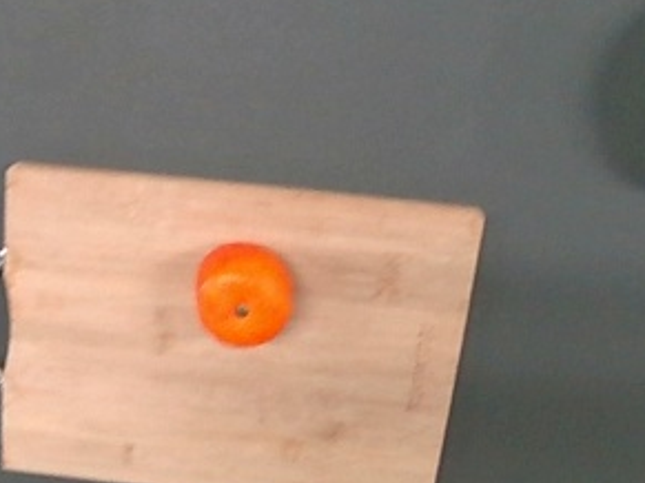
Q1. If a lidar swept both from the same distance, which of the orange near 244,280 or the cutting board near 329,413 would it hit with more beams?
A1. the cutting board

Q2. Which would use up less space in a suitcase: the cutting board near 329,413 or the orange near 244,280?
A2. the orange

